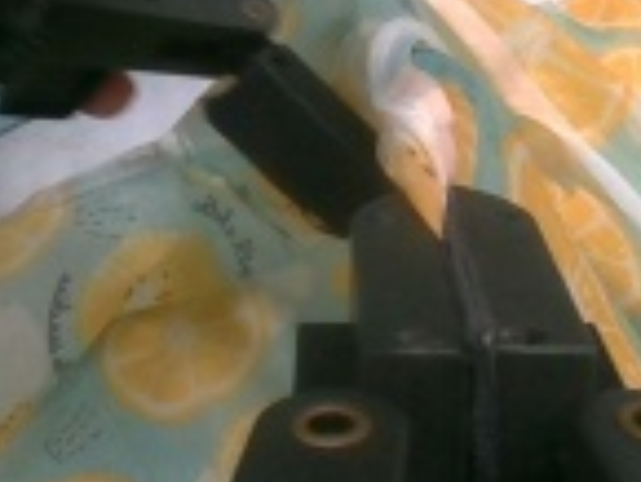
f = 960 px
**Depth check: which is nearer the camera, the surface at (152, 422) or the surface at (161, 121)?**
surface at (152, 422)

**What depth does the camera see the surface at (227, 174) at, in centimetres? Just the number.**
26

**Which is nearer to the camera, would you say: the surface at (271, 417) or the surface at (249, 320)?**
surface at (271, 417)

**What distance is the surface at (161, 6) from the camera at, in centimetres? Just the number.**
17

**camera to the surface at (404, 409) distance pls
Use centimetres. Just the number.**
8

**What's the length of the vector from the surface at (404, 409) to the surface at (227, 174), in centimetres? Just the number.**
19

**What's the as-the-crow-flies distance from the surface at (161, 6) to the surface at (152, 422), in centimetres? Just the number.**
13

